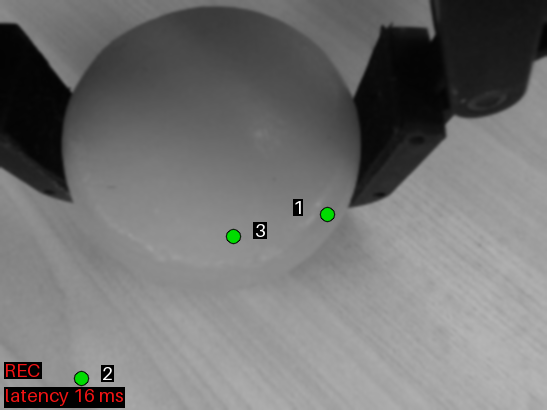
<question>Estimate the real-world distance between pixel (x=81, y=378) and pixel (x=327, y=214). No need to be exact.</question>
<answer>88 millimetres</answer>
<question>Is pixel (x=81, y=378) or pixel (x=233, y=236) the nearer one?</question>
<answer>Pixel (x=233, y=236)</answer>
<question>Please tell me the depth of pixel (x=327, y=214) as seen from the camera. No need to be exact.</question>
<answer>76 millimetres</answer>
